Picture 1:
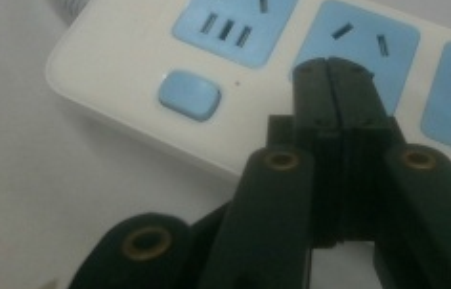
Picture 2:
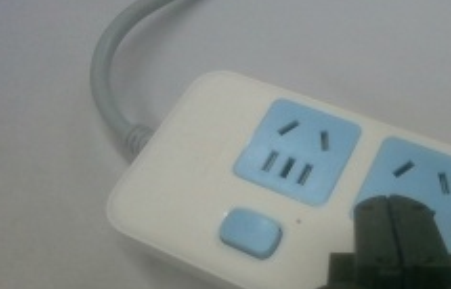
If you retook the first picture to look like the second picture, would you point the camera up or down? up
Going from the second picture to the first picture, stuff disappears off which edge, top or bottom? top
